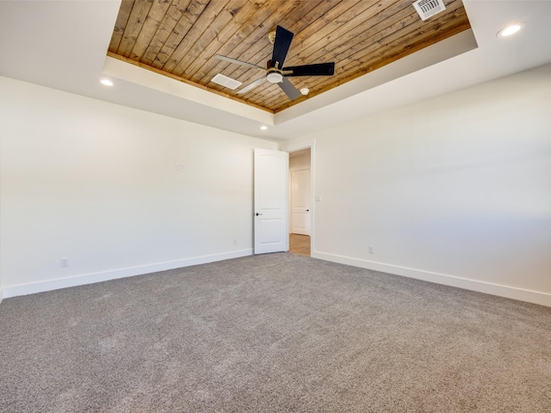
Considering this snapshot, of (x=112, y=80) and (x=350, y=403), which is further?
(x=112, y=80)

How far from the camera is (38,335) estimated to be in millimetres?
1980

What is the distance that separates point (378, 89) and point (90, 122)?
3.90 metres

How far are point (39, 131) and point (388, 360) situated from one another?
14.5 ft

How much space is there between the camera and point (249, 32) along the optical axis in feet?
7.86

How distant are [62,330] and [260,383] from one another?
72.7 inches

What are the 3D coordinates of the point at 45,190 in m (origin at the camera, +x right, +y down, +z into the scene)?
(-2.89, -0.21, 3.01)

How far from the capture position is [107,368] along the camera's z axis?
1569 mm

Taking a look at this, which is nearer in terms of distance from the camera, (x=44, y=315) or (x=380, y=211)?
(x=44, y=315)

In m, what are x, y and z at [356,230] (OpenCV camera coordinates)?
(1.42, 0.42, 4.09)

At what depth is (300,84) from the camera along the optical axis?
3.45m

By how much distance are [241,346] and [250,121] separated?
11.6ft

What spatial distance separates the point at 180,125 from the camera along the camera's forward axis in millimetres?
4100

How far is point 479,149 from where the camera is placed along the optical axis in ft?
9.34

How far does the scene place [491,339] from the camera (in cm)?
185

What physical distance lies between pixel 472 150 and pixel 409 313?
2177mm

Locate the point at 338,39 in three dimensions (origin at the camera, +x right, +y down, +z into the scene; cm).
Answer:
(68, -180, 252)

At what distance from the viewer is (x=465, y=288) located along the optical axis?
115 inches

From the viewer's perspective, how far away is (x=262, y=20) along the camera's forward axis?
224 cm

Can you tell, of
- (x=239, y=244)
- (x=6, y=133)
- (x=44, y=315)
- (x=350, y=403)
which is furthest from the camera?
(x=239, y=244)

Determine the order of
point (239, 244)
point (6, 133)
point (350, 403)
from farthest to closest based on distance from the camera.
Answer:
point (239, 244), point (6, 133), point (350, 403)

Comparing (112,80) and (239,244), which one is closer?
(112,80)

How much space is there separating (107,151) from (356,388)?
13.1ft
